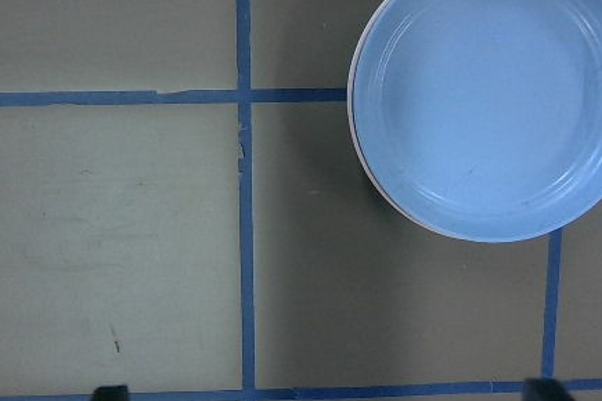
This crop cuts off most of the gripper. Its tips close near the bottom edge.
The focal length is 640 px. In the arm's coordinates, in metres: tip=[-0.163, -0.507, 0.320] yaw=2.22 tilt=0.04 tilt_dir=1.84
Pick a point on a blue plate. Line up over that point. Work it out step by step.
Blue plate: at (500, 87)
Where the gripper would land: (276, 187)
Offset right in the image ≈ 0.165 m
Offset up in the image ≈ 0.072 m
Image right, in the arm's axes = (cos(yaw), sin(yaw)) = (cos(2.22), sin(2.22)) = (-0.605, 0.797)
Image up, in the arm's axes = (-sin(yaw), cos(yaw)) = (-0.797, -0.605)
Move = offset right × image right + offset up × image up = 0.165 × (-0.605, 0.797) + 0.072 × (-0.797, -0.605) = (-0.157, 0.088) m
Target = tip + move = (-0.163, -0.507) + (-0.157, 0.088) = (-0.320, -0.419) m
Distance to move = √((-0.157)² + 0.088²) = 0.180 m
Lined up already (within 0.02 m)? 0.180 ≥ 0.02, so no
